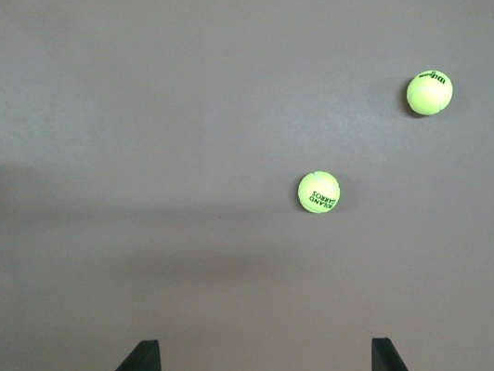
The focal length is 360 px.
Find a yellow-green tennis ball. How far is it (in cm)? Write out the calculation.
Pixel: (431, 86)
Endpoints: (414, 77), (444, 107)
Apparent span = sqrt((444 - 414)^2 + (107 - 77)^2) = 42 px
Actual span ≈ 6.6 cm
Distance = focal length * actual span / apparent span = 360 * 6.6 / 42 = 56.6 cm
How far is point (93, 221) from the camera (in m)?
0.630
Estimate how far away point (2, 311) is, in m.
0.653
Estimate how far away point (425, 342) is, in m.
0.674
